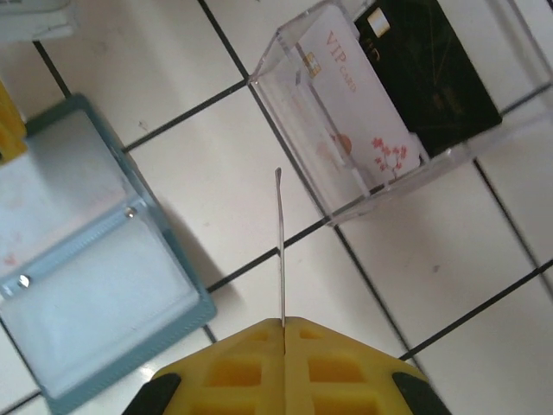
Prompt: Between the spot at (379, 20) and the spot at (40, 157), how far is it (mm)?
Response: The spot at (40, 157) and the spot at (379, 20) sit about 206mm from each other.

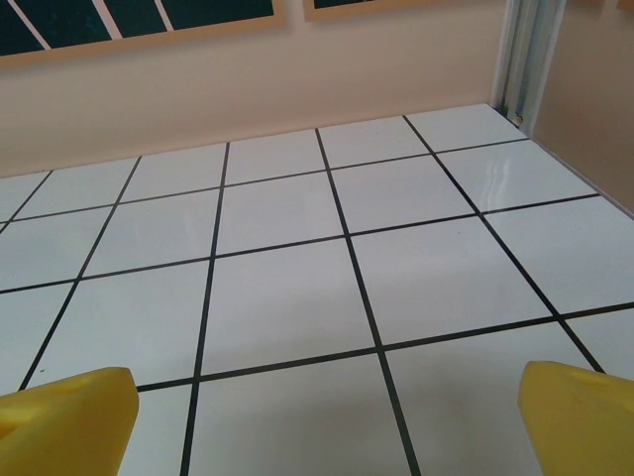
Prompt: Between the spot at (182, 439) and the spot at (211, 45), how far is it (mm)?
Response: The spot at (211, 45) and the spot at (182, 439) sit about 383mm from each other.

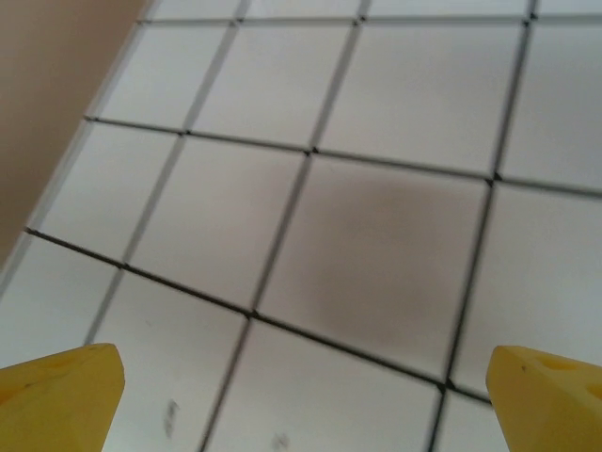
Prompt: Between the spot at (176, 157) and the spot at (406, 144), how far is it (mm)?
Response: The spot at (406, 144) and the spot at (176, 157) sit about 155mm from each other.

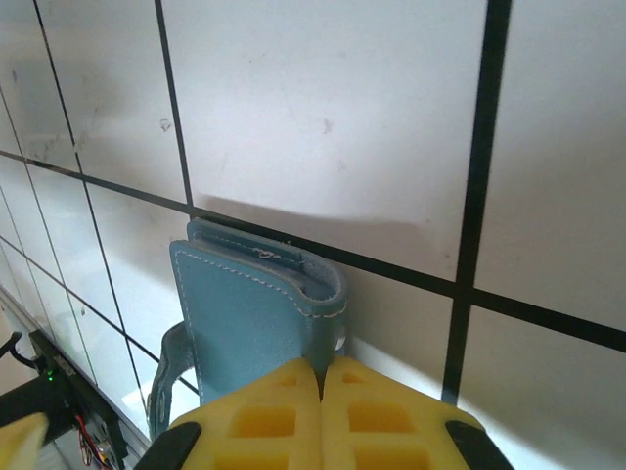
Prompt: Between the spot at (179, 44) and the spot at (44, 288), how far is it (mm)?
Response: The spot at (44, 288) and the spot at (179, 44) sit about 330mm from each other.

